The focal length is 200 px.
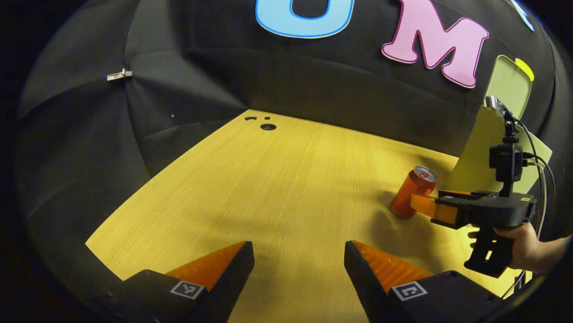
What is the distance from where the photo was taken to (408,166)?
1.695ft

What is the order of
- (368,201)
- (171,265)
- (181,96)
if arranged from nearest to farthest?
(171,265), (368,201), (181,96)

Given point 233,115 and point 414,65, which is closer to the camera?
point 414,65

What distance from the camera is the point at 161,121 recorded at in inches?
24.03

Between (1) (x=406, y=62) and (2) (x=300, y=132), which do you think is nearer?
(1) (x=406, y=62)

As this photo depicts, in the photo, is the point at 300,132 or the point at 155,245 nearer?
the point at 155,245

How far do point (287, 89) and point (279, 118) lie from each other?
0.138 metres

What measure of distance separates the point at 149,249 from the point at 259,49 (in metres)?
0.643

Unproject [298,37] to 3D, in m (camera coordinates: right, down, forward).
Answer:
(0.028, -0.407, 0.457)

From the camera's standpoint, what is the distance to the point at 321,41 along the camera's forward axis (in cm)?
45.5

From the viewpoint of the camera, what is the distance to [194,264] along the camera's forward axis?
0.103 metres

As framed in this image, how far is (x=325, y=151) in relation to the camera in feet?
1.789

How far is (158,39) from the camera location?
44.7 centimetres

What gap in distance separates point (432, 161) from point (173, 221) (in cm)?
78.3

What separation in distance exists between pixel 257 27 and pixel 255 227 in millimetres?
606

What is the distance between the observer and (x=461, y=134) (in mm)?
466

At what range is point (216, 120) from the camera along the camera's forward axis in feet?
2.373

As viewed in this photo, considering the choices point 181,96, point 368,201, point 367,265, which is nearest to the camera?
point 367,265

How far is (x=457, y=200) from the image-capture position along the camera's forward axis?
0.625 feet

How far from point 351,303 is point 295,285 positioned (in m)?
0.088

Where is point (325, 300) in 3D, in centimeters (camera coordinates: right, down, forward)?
(5.0, 22.0, 20.2)

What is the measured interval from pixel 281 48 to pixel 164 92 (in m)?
0.451

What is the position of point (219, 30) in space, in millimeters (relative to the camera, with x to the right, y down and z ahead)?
(-230, -484, 475)
